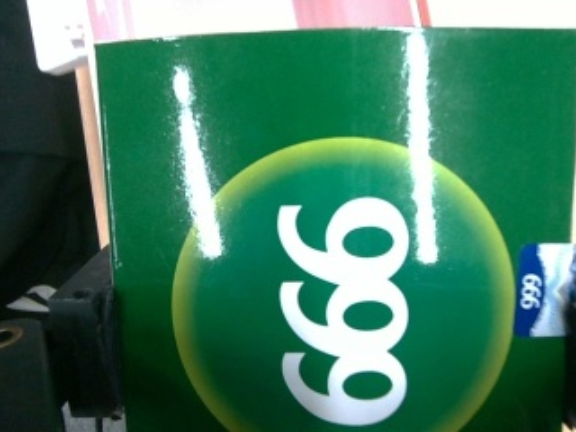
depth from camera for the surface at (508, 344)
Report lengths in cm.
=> 6.7 centimeters
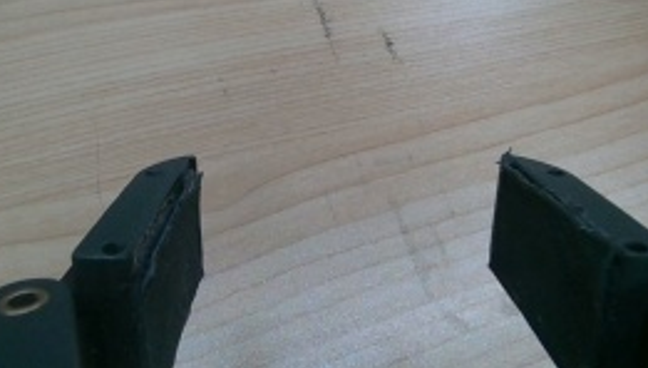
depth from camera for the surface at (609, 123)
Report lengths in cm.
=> 21.1 centimeters
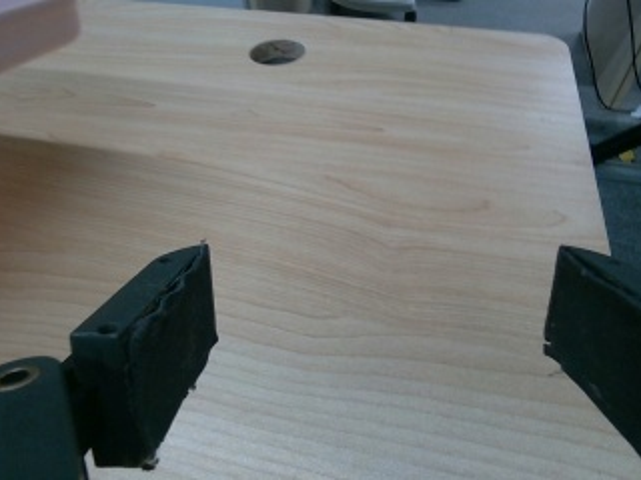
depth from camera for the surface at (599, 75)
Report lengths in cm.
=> 165.8 centimeters
